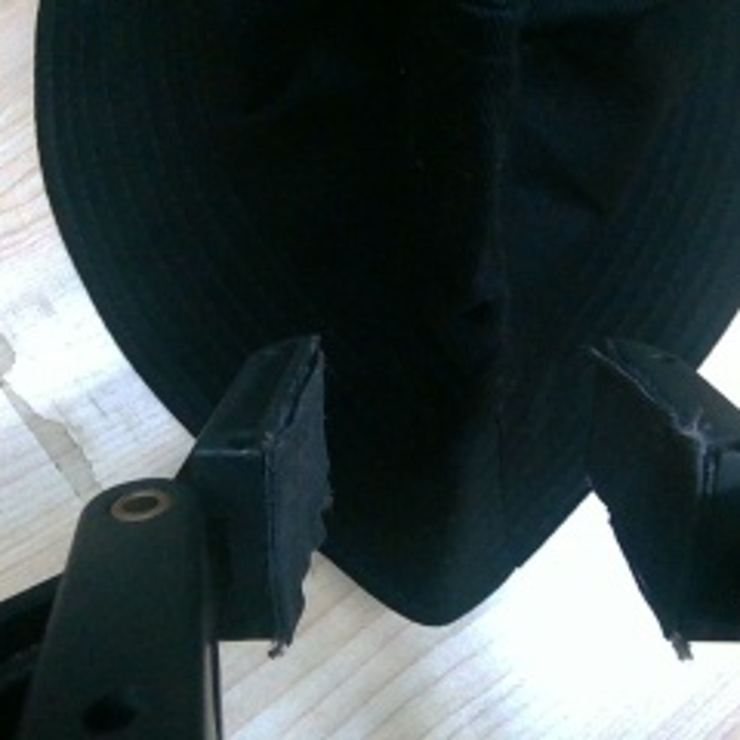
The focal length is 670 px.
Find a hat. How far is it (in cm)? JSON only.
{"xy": [568, 217], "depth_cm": 16.9}
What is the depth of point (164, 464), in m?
0.203
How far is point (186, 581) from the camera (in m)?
0.062
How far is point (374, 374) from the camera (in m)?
0.183
